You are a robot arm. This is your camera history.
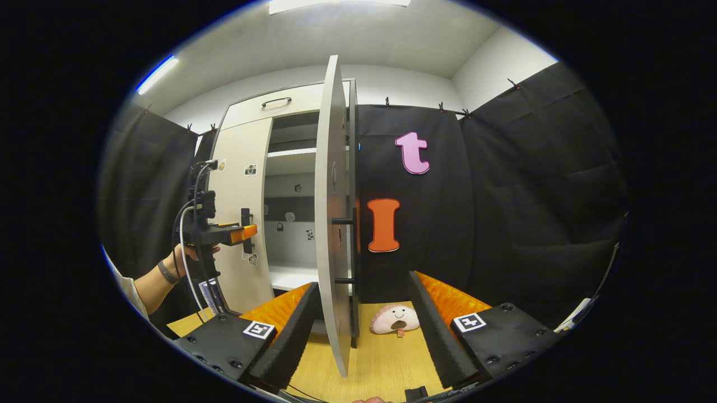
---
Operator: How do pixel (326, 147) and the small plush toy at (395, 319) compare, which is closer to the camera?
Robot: pixel (326, 147)
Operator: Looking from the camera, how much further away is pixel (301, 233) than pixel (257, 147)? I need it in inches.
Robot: approximately 6.2 in
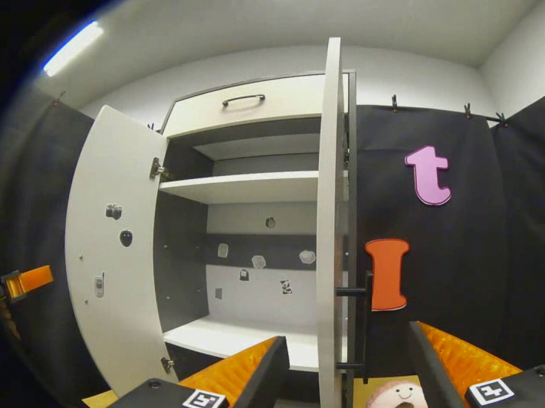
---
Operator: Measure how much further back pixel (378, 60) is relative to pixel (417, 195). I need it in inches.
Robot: approximately 15.5 in
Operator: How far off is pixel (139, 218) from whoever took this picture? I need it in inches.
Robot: approximately 12.5 in
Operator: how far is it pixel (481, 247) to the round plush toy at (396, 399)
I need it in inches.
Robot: approximately 15.9 in
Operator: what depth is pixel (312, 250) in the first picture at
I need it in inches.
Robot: approximately 16.8 in
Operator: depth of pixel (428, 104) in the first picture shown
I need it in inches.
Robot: approximately 26.5 in
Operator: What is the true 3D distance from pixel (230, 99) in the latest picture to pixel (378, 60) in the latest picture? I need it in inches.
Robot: approximately 34.8 in
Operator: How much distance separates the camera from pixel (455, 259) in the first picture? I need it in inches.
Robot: approximately 19.5 in
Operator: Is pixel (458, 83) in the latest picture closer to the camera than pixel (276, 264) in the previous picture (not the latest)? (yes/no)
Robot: no
